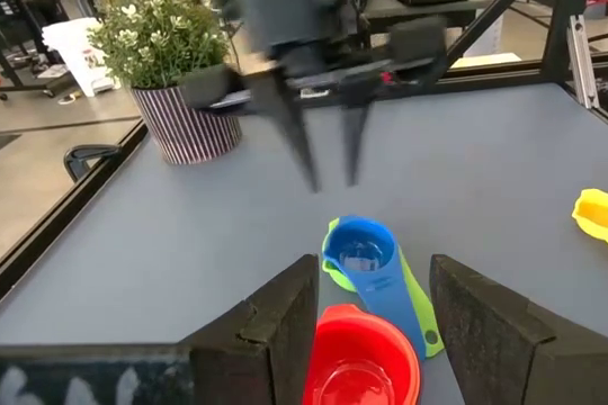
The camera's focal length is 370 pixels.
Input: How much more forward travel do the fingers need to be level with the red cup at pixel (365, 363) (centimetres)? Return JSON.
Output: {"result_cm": 9.5}
